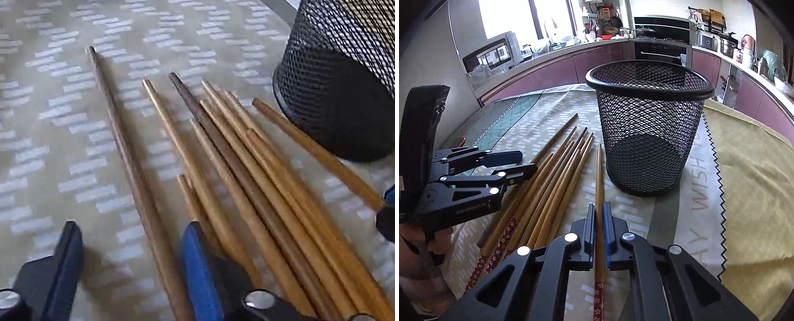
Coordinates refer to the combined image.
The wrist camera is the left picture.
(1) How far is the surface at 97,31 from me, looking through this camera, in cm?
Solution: Looks like 19.7 cm.
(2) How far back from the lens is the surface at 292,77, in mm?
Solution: I'd estimate 168 mm.
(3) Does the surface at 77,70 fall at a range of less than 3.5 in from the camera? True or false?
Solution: False.
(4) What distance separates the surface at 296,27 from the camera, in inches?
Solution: It's roughly 6.2 in from the lens.
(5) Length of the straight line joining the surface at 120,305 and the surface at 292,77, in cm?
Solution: Estimated: 12.7 cm.
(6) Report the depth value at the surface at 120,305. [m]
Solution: That's 0.113 m.
